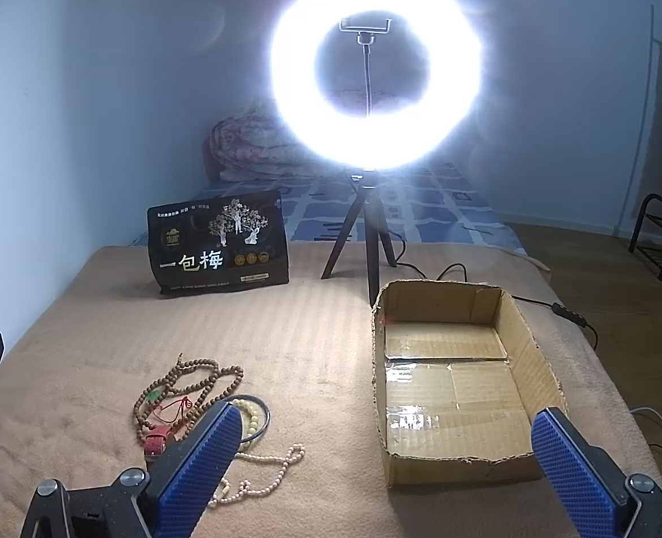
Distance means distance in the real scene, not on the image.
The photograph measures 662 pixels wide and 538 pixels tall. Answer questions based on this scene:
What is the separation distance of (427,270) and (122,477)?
23.40 inches

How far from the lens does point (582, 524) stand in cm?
5.2

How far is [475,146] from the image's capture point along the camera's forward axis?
1.623m

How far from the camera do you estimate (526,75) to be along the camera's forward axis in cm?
138.5

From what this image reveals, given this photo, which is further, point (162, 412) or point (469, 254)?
point (469, 254)

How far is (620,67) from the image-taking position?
46.82 inches

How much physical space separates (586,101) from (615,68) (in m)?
0.311

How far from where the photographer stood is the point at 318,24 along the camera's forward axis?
0.399m

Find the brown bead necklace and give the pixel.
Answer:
(182, 391)

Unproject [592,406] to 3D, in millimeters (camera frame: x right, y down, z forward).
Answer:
(308, 160, 307)

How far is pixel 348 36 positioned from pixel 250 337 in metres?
0.435

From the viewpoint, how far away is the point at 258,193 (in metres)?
0.548

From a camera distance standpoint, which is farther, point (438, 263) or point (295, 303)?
point (438, 263)

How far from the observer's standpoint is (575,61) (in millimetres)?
1266

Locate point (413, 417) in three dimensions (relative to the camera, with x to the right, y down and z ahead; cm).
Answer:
(8.2, 15.1, 32.8)

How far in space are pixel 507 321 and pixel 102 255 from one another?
0.846 metres

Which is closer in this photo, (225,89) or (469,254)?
(469,254)

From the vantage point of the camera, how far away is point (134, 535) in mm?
47

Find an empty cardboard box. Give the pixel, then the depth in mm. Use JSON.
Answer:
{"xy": [461, 380], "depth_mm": 367}
